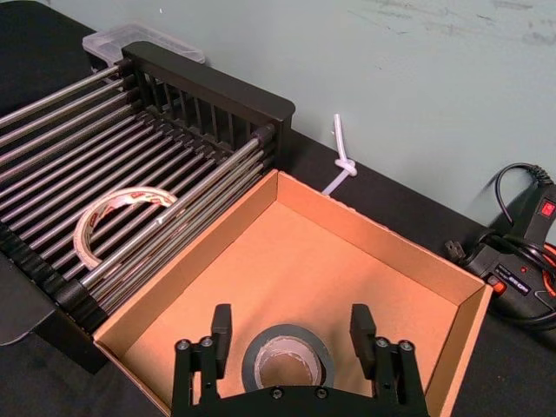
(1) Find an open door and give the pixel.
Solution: No open door in view, so I can't say.
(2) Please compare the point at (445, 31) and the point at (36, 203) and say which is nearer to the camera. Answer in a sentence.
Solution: For the point at (445, 31) versus the point at (36, 203), closer to the camera is the point at (445, 31).
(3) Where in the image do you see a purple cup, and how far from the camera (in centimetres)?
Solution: No purple cup in view, so I can't say.
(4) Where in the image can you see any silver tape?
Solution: (287, 358)
